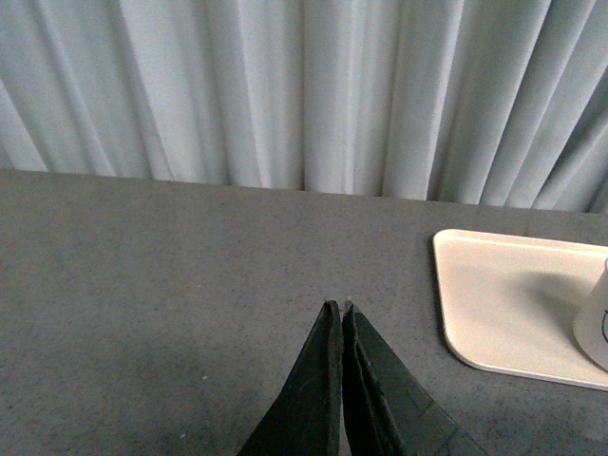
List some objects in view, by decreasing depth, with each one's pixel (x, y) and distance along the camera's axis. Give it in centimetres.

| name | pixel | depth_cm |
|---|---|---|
| gray curtain | [480, 102] | 52.3 |
| beige tray | [510, 304] | 41.4 |
| white cup | [591, 322] | 34.8 |

